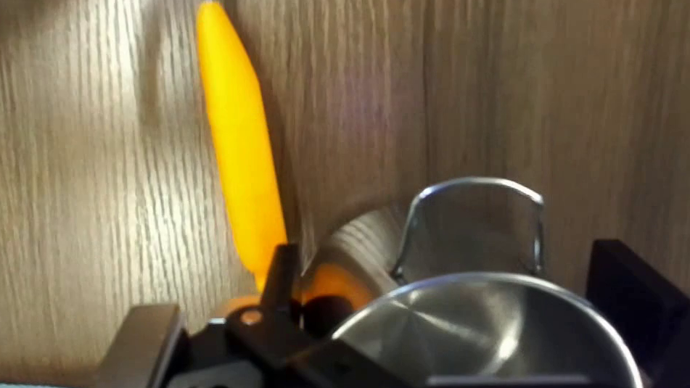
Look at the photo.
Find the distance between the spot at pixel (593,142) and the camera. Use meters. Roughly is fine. 0.19 meters
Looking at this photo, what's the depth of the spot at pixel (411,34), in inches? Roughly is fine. 7 inches
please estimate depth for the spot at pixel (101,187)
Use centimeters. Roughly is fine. 19 centimeters
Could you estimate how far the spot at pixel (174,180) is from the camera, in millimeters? 188 millimeters
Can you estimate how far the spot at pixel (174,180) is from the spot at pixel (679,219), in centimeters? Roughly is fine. 19 centimeters
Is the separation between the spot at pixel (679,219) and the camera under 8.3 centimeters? no
